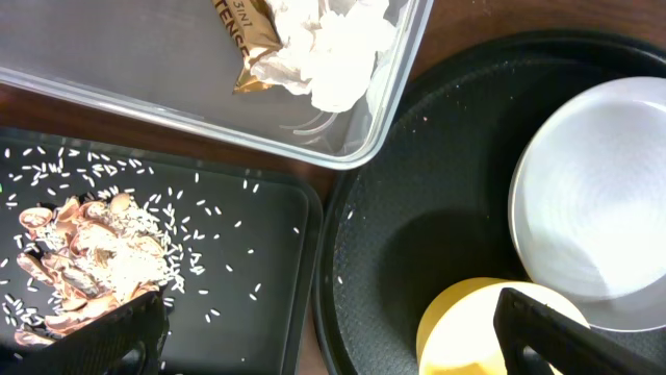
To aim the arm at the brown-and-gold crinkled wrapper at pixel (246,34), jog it 0.055 m to the left and 0.066 m up.
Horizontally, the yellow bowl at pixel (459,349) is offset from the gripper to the right.
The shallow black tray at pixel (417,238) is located 0.178 m from the end effector's fingertips.
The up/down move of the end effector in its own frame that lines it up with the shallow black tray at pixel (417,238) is 0.077 m down.
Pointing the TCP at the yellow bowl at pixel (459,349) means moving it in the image down.
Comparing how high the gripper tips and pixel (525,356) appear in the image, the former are higher.
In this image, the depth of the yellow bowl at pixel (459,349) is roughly 0.258 m.
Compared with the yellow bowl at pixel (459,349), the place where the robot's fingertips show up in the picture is higher.
